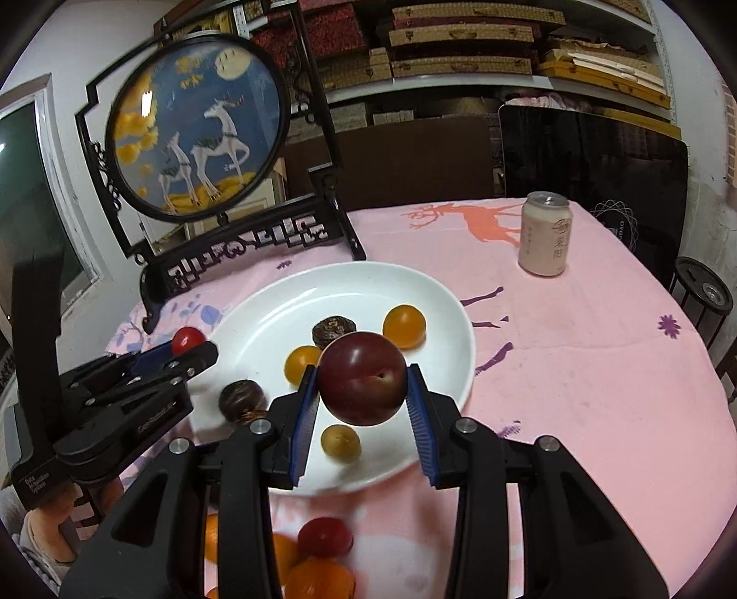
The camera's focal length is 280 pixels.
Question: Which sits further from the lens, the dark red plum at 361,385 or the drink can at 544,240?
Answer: the drink can

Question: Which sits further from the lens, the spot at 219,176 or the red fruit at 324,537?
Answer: the spot at 219,176

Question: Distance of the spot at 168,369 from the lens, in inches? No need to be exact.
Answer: 5in

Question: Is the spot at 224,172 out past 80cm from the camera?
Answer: no

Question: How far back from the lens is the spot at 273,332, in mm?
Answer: 300mm

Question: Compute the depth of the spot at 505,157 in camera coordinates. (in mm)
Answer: 801mm

